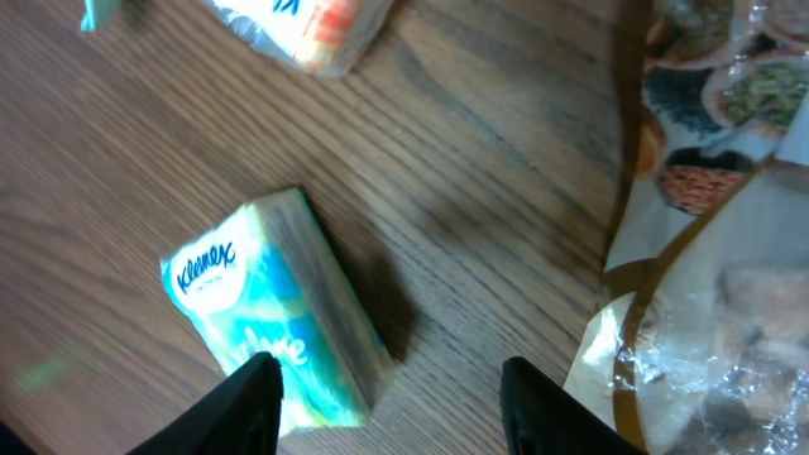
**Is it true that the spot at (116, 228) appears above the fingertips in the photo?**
yes

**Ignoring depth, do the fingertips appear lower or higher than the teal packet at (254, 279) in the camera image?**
lower

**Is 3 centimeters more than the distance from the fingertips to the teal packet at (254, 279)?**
no

